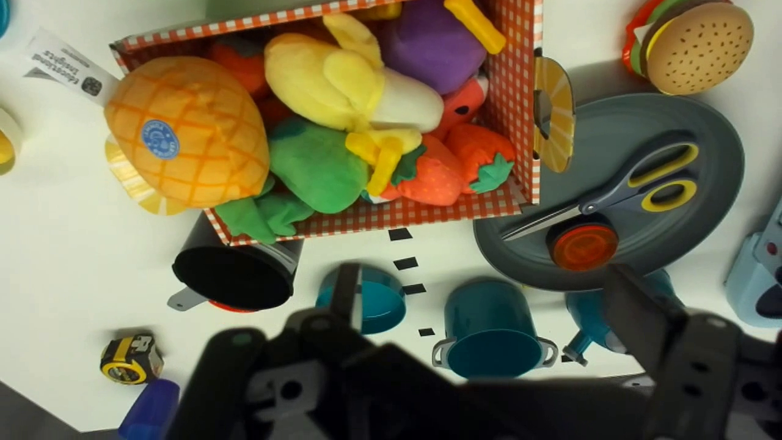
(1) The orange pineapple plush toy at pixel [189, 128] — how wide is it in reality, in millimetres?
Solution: 81
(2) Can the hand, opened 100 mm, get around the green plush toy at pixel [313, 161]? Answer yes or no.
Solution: yes
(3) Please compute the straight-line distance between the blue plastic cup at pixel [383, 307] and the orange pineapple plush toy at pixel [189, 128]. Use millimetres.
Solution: 384
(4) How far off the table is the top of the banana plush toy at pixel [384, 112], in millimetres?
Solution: 116
